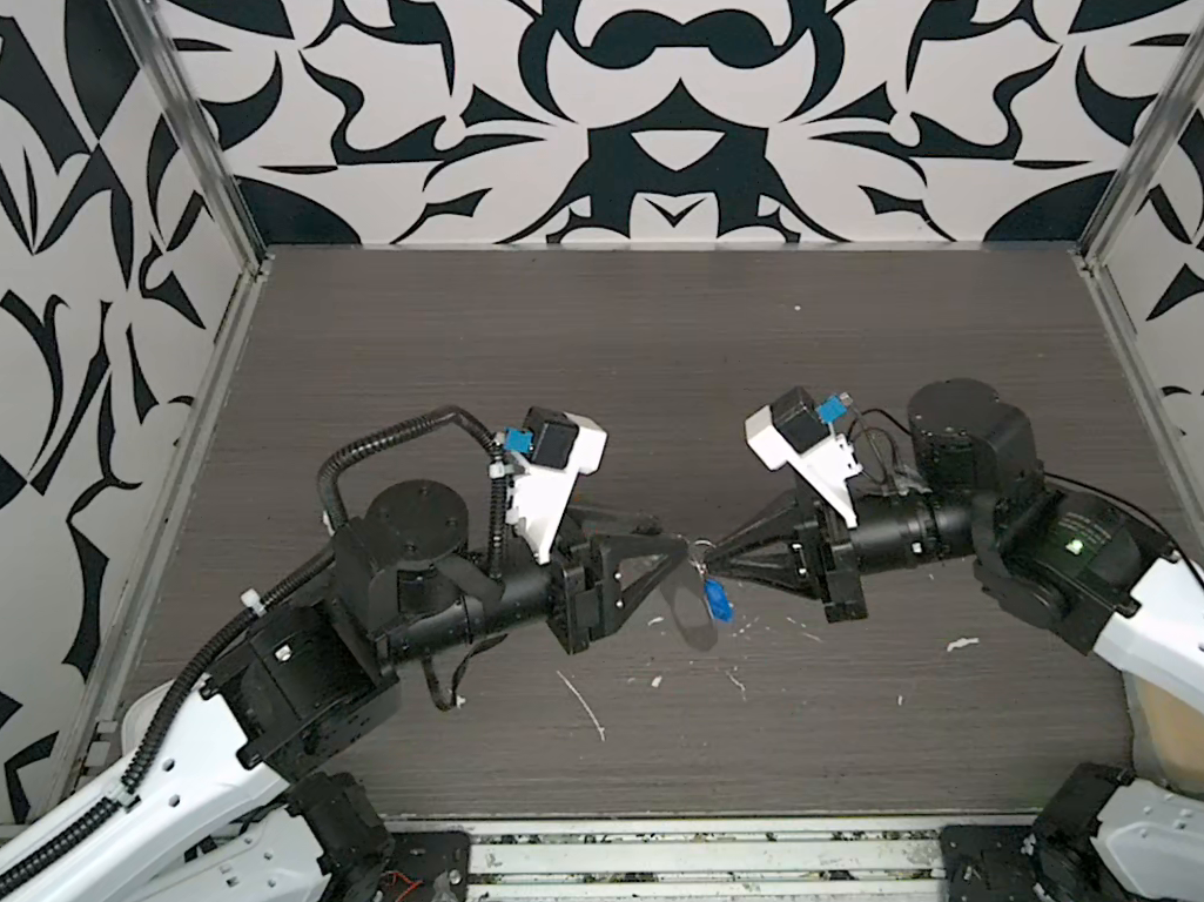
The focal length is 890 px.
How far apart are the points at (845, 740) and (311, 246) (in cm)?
94.2
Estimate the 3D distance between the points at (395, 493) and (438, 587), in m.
0.058
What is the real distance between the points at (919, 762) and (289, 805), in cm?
54.0
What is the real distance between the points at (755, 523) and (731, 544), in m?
0.022
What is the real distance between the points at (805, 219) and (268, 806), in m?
0.937
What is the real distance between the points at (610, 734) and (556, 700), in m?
0.062
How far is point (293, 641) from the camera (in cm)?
50.2
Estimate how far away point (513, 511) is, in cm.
56.1
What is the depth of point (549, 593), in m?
0.566
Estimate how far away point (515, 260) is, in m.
1.243
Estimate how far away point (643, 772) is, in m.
0.809
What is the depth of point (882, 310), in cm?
120.1
